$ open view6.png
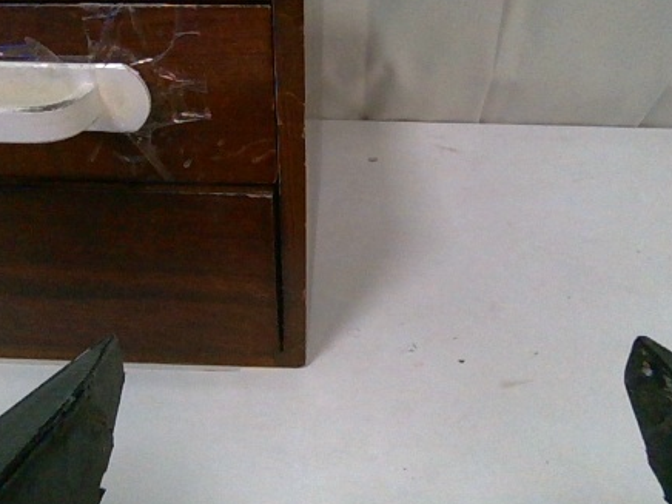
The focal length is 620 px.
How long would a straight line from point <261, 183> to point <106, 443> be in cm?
19.3 cm
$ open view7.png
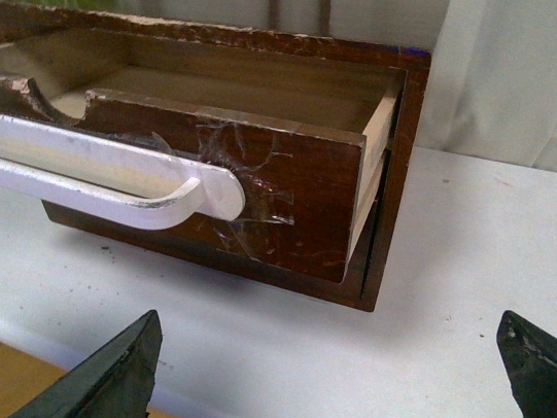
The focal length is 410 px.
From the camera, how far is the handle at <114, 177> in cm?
22.2 cm
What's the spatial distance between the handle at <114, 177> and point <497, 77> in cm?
49.7 cm
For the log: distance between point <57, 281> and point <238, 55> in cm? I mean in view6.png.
15.3 cm
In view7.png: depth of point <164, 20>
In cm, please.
27.3 cm
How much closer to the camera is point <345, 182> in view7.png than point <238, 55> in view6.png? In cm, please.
6.8 cm
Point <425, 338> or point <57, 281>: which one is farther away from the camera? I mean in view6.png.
Point <425, 338>
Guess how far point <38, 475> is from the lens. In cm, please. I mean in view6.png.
7.5 cm
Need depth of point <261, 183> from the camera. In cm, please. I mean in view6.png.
27.9 cm
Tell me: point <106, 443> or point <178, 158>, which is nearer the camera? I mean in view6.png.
Point <106, 443>
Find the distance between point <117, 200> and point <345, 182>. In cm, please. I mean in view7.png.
10.0 cm
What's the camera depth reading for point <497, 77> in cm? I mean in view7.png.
52.1 cm
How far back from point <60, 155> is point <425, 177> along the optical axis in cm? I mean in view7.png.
31.7 cm
